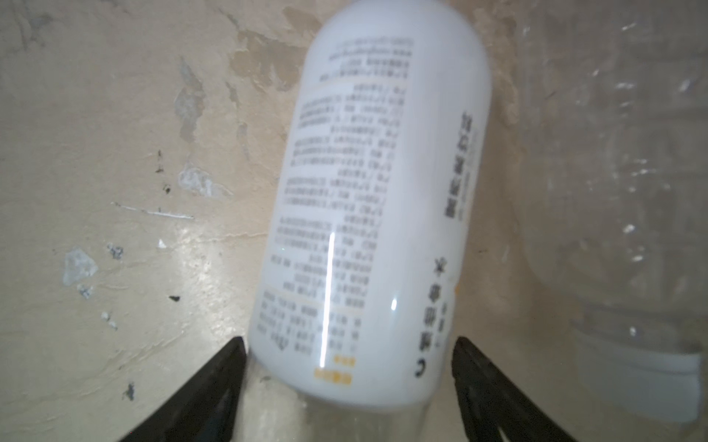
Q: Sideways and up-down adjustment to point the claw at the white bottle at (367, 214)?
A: right by 0.2 inches; up by 2.2 inches
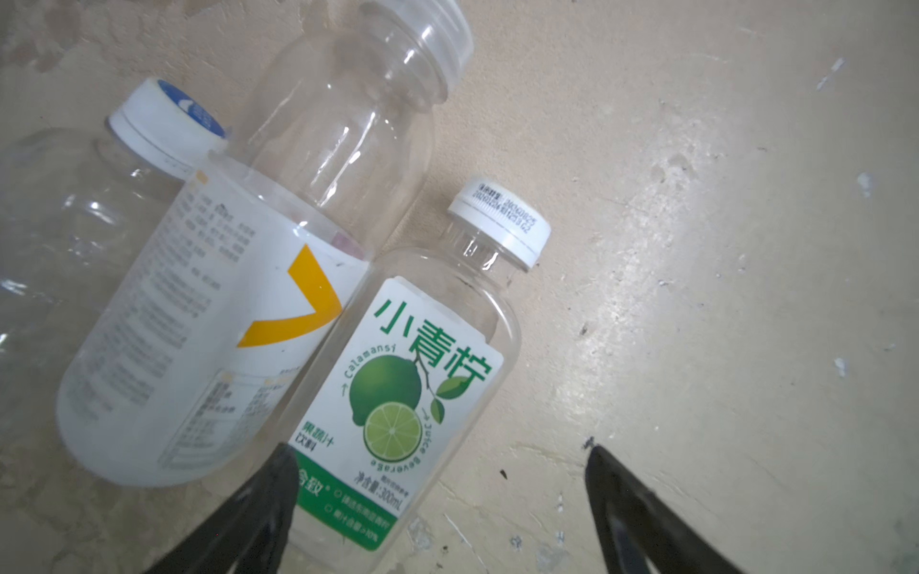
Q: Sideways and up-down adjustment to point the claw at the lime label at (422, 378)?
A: left by 0.3 inches; up by 0.1 inches
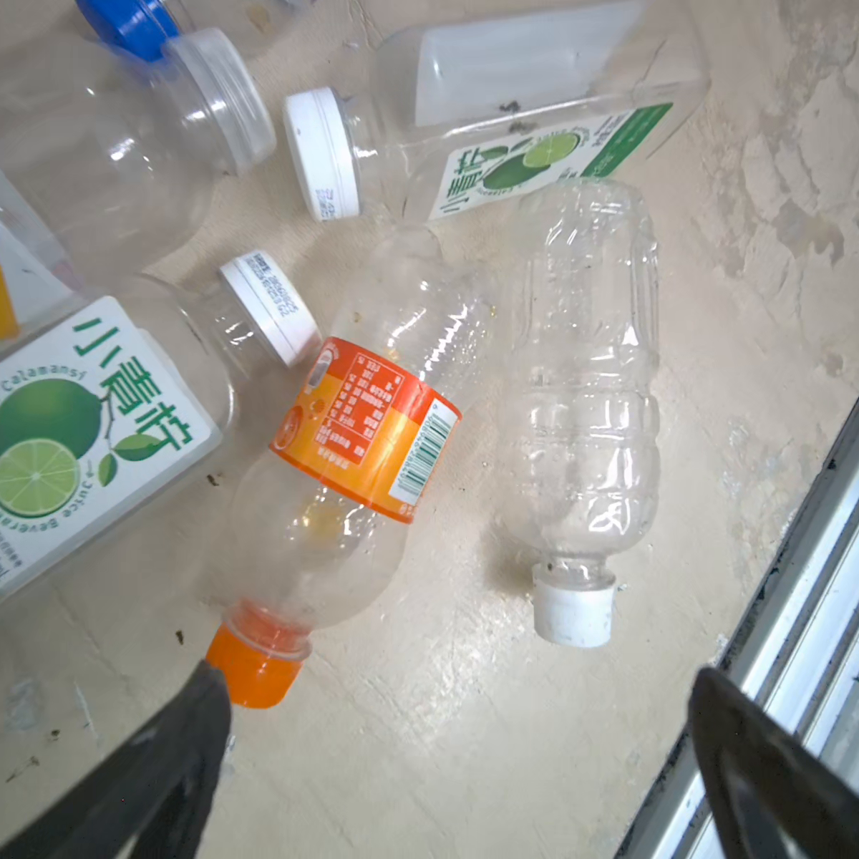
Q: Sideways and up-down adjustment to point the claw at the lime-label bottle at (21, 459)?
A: left by 5.3 inches; up by 0.4 inches
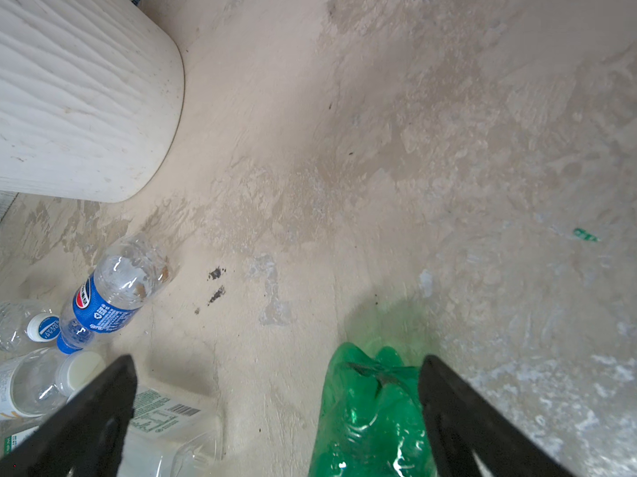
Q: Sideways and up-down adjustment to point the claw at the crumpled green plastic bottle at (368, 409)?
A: right by 1.8 inches; down by 2.6 inches
